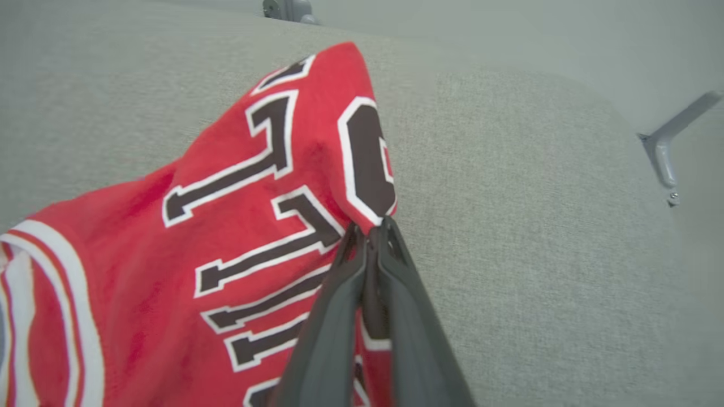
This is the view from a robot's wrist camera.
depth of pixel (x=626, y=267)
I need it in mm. about 201 mm
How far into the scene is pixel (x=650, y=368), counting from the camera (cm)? about 16.8 cm
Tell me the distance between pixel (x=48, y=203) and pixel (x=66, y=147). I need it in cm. about 4.6 cm
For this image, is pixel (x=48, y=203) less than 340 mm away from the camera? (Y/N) Y
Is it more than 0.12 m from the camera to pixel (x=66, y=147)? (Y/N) Y
